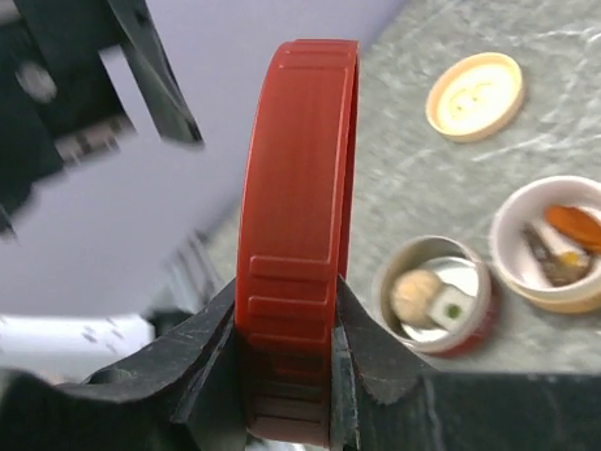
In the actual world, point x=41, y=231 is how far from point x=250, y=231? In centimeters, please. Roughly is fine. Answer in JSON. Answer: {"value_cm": 78}
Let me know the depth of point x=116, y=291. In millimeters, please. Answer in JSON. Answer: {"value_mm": 894}
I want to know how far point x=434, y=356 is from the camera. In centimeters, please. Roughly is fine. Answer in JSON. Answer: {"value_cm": 50}
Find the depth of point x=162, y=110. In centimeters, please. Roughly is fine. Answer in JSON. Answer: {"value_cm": 26}
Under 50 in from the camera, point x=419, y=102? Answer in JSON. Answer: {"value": true}
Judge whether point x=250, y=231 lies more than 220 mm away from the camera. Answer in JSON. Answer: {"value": false}
